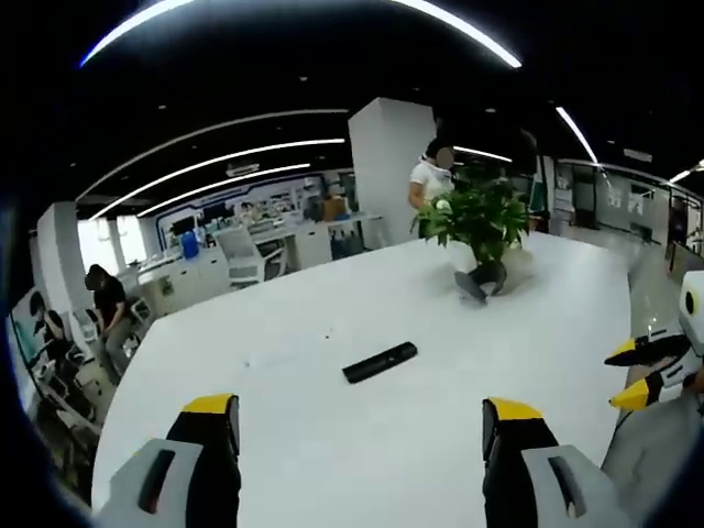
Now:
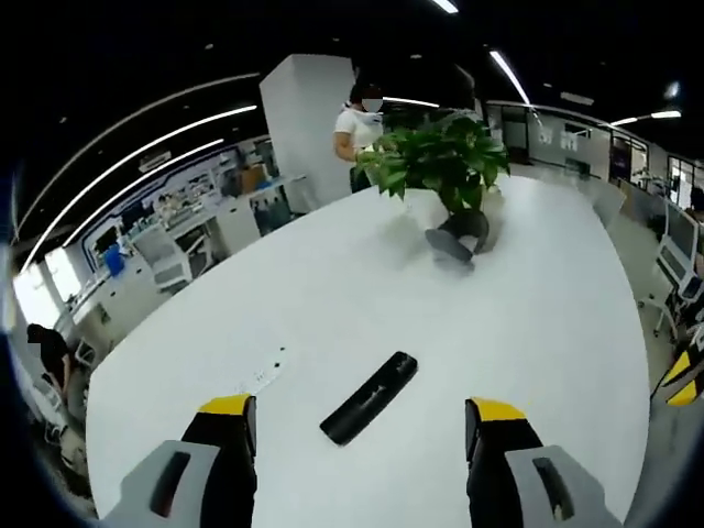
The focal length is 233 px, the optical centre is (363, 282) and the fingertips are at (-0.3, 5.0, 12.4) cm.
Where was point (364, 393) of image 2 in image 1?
[377, 358]
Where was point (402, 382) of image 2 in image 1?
[404, 359]
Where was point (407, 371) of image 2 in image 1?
[410, 354]
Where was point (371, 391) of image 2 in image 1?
[382, 358]
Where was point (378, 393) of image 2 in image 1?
[386, 360]
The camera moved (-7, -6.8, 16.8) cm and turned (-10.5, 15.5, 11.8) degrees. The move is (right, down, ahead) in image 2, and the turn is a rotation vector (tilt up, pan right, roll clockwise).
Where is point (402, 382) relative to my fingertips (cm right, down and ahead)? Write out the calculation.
Match in image 1: (404, 359)
Lens distortion: small
Corrected for the turn = (404, 359) rotated by (10.5, -15.5, -11.8) degrees = (350, 310)
Shift in y = 310 - 382 = -72 px
Pixels from centre = 310 - 282 = 28 px
Depth = (focal length * move down - pixels from centre * move ahead) / shift = (233 * (-6.8) - 28 * 16.8) / (-72) = (-1584.4 - 470.4) / (-72) = -2054.8 / (-72) = 28.5 cm
Right of the camera ~ 5.0 cm
Down from the camera ~ 13.1 cm
Offset = (right, down, depth) - fingertips = (5.0, 13.1, 28.5) - (-0.3, 5.0, 12.4) = (5.3, 8.1, 16.1) cm
Between the fingers? no
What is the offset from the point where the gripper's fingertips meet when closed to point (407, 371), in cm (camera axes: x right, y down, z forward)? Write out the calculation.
Match in image 1: (410, 354)
Lens distortion: small
Corrected for the turn = (410, 354) rotated by (10.5, -15.5, -11.8) degrees = (355, 304)
Shift in y = 304 - 371 = -67 px
Pixels from centre = 304 - 282 = 22 px
Depth = (focal length * move down - pixels from centre * move ahead) / shift = (233 * (-6.8) - 22 * 16.8) / (-67) = (-1584.4 - 369.6) / (-67) = -1954 / (-67) = 29.2 cm
Right of the camera ~ 5.8 cm
Down from the camera ~ 11.8 cm
Offset = (right, down, depth) - fingertips = (5.8, 11.8, 29.2) - (-0.3, 5.0, 12.4) = (6.1, 6.8, 16.8) cm
Between the fingers? no
